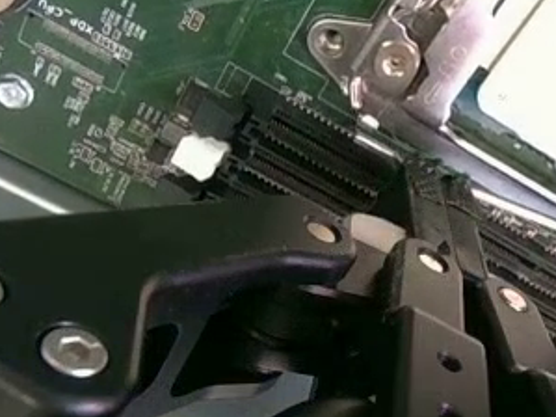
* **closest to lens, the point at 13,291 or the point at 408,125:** the point at 13,291
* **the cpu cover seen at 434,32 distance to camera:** 0.141 meters
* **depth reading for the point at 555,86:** 0.139 meters
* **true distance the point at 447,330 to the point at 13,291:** 0.053 meters
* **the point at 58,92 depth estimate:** 0.167 meters
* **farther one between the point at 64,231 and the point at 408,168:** the point at 408,168
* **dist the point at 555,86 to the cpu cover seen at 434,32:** 0.026 meters
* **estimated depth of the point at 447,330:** 0.096 meters
